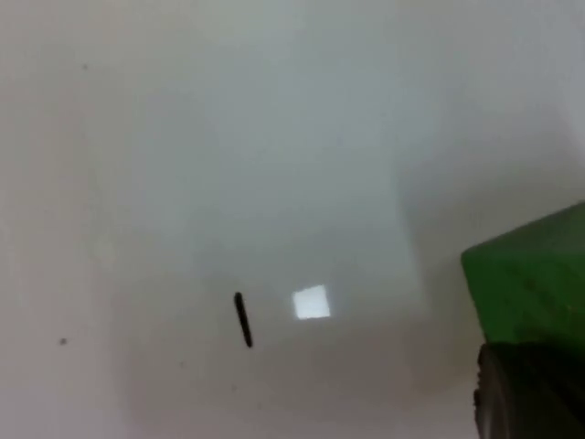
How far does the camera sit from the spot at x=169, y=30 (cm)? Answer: about 12.3 cm
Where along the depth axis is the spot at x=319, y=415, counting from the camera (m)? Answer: about 0.129 m
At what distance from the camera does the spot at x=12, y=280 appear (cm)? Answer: about 11.2 cm
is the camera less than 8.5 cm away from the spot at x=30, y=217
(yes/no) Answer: no
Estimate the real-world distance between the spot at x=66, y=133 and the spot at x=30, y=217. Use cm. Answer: about 1.8 cm
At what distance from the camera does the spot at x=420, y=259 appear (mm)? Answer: about 139 mm
